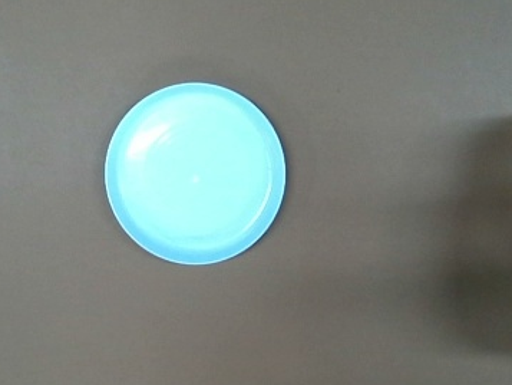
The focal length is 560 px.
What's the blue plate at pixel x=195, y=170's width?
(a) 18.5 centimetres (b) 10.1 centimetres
a
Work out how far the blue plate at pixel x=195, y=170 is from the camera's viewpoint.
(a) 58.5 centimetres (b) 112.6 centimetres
a
